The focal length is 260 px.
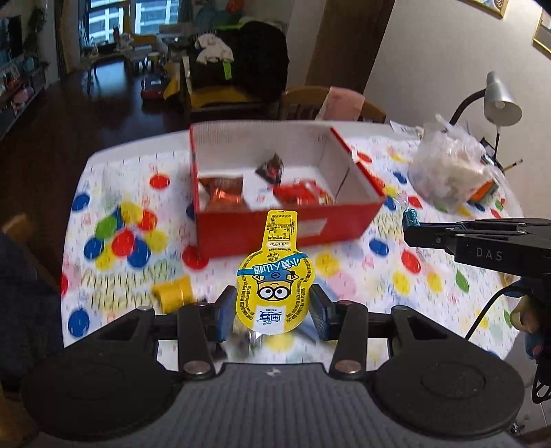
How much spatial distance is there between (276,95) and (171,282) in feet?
6.847

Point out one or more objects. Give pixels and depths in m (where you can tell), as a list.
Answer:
- desk lamp (499, 100)
- small yellow snack (172, 293): 0.308 m
- red box (341, 226): 0.395 m

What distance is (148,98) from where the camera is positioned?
210.3 centimetres

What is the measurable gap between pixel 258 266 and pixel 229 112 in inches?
86.85

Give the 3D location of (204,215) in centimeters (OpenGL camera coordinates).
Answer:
(-7.9, 1.6, -29.3)

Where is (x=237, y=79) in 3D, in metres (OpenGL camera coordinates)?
(-0.270, 1.159, -1.738)

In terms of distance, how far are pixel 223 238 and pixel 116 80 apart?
3581 mm

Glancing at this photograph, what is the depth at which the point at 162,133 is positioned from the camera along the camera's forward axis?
181.0 cm

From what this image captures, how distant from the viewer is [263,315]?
14.6 cm

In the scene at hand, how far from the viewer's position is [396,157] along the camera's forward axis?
0.682 m

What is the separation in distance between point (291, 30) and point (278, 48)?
245 mm

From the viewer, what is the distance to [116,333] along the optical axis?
75mm

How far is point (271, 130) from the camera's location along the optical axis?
1.525 ft

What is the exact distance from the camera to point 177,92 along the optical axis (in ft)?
6.417

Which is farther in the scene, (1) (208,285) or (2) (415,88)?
(2) (415,88)

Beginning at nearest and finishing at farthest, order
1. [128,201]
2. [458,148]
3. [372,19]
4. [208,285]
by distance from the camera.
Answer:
[208,285], [128,201], [458,148], [372,19]

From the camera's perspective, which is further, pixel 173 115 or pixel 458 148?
pixel 173 115

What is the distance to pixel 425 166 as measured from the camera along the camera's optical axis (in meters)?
0.551
